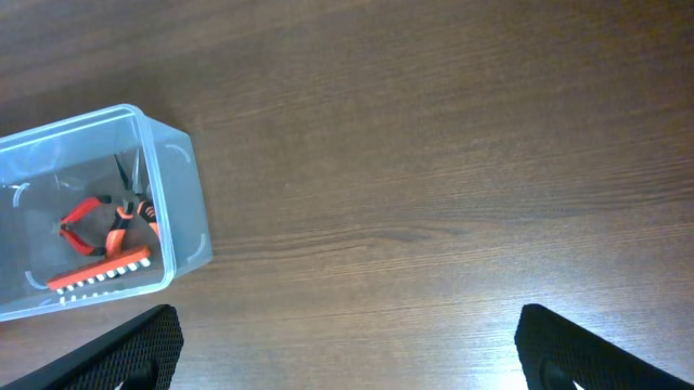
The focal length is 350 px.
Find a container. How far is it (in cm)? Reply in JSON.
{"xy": [59, 168], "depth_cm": 46.0}
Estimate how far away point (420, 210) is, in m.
0.389
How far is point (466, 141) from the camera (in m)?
0.382
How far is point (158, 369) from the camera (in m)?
0.085
